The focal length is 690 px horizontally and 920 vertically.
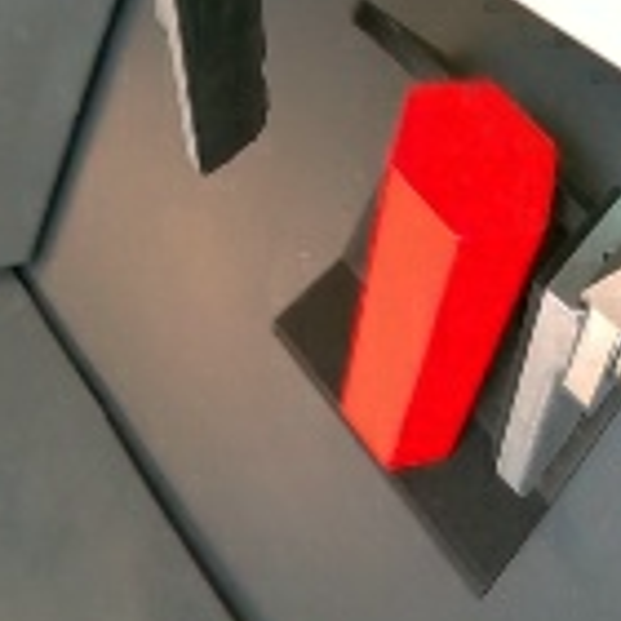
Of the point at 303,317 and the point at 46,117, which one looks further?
the point at 46,117

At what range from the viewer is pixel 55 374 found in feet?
1.344

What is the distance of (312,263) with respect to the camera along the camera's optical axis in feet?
1.072

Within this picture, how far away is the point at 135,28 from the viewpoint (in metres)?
0.381

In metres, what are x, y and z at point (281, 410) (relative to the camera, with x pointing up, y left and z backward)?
(-0.037, 0.014, -0.339)

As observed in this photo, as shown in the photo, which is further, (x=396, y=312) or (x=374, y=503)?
(x=374, y=503)

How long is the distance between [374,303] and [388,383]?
24mm

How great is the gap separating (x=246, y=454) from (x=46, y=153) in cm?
17.7

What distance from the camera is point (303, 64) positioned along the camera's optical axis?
0.326 m

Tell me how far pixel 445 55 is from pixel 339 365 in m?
0.104

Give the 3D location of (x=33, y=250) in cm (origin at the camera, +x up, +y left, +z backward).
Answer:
(2.7, 16.8, -42.9)

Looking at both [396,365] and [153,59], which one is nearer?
[396,365]

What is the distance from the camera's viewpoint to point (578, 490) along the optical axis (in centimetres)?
26.4

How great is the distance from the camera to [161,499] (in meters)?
0.386

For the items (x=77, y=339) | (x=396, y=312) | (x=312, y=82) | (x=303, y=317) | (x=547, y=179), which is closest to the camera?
(x=547, y=179)

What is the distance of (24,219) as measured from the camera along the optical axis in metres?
0.419

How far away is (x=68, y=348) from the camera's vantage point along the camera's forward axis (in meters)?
0.426

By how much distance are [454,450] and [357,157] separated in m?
0.107

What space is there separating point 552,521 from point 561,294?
0.178m

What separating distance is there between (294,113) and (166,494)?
0.171 m

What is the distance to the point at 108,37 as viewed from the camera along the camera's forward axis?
1.288 feet

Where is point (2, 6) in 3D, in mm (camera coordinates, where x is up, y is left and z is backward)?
(118, 160, -376)

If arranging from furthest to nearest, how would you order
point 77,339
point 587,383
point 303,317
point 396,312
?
1. point 77,339
2. point 303,317
3. point 396,312
4. point 587,383
